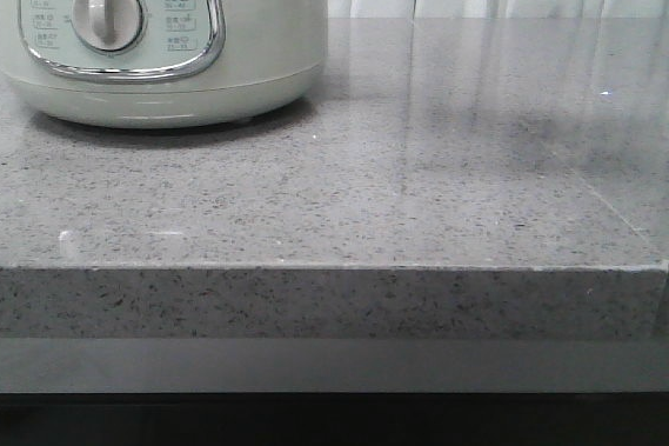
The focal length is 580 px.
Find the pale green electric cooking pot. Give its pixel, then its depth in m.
(136, 21), 0.325 m
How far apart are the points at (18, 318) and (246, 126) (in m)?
0.201
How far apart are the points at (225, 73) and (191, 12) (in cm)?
4.3
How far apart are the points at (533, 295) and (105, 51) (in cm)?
25.8
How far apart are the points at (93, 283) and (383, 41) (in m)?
0.673
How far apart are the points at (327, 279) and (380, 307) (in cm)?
2.8
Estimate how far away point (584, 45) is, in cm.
86.5
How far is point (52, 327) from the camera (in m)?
0.263
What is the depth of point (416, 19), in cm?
83.2
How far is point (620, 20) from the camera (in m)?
0.832
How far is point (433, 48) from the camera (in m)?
0.842
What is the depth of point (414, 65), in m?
0.854
